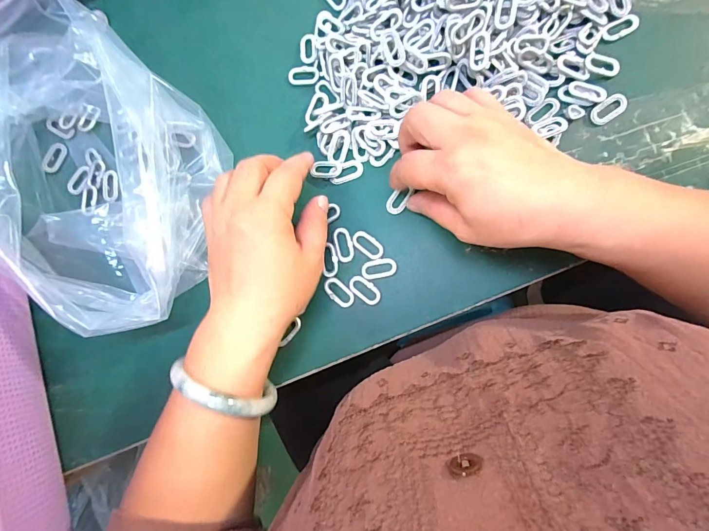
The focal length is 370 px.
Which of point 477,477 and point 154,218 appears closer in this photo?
point 477,477

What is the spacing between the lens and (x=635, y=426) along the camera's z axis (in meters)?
0.128

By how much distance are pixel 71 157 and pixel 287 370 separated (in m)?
0.270

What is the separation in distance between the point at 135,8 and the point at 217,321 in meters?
0.312

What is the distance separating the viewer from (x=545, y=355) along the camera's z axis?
0.183 m

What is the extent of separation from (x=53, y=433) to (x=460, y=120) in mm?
382

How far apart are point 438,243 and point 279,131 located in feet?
0.520

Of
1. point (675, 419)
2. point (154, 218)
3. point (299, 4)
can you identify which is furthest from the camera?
point (299, 4)

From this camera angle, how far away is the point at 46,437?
11.38 inches

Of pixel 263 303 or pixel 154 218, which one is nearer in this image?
pixel 263 303

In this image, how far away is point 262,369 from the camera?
0.752 feet

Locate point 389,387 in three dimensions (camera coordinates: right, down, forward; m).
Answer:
(0.021, 0.073, 0.221)

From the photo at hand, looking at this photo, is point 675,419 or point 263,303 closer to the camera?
point 675,419

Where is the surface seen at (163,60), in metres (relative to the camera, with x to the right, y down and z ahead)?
(-0.164, -0.177, 0.320)

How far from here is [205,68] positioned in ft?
1.048

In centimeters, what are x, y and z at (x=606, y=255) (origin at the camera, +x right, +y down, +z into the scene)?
(13.8, -0.5, 20.4)

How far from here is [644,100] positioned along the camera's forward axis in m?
0.269

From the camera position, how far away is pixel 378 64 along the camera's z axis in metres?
0.287

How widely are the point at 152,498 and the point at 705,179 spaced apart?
1.351 ft

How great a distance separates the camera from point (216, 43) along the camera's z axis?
32.4cm

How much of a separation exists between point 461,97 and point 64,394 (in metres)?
0.384

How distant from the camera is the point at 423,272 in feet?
0.913

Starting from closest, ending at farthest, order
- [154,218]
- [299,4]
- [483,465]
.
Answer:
[483,465], [154,218], [299,4]
